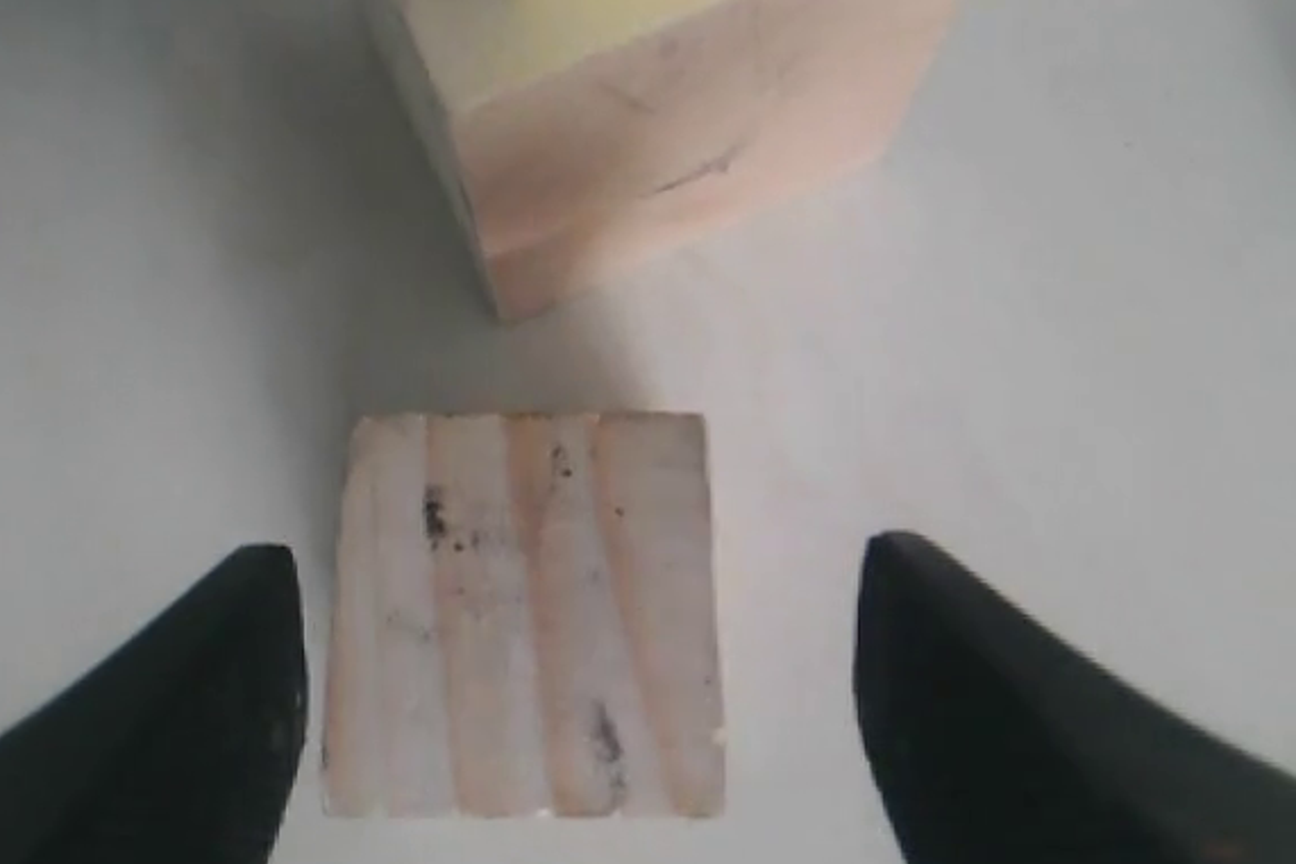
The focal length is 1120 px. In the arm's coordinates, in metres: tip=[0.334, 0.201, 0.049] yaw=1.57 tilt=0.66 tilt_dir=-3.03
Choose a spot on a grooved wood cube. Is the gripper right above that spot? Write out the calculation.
Grooved wood cube: at (527, 613)
Going straight down, the gripper lands at: (589, 629)
Error right in the picture ≈ -0.008 m
Error up in the picture ≈ 0.002 m
Picture right, in the arm's axes = (cos(yaw), sin(yaw)) = (cos(1.57), sin(1.57)) = (0.001, 1.000)
Picture up, in the arm's axes = (-sin(yaw), cos(yaw)) = (-1.000, 0.001)
Move = error right × picture right + error up × picture up = -0.008 × (0.001, 1.000) + 0.002 × (-1.000, 0.001) = (-0.002, -0.008) m
New position = tip + move = (0.334, 0.201) + (-0.002, -0.008) = (0.332, 0.193) m
Distance to move = √((-0.002)² + (-0.008)²) = 0.008 m
Lined up (within 0.02 m)? 0.008 < 0.02, so yes
